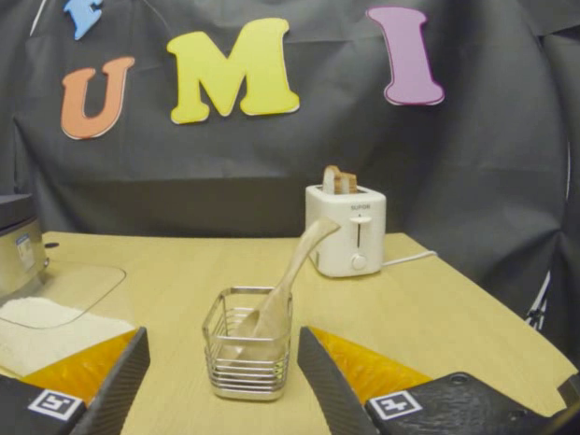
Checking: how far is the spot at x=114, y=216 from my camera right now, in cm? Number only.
86.8
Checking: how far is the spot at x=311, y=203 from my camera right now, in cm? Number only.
65.9
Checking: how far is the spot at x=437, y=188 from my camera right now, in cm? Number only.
74.8
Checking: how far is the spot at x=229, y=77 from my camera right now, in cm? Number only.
73.9
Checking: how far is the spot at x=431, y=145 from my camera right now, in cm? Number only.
71.9
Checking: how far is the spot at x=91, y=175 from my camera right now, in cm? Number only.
84.2
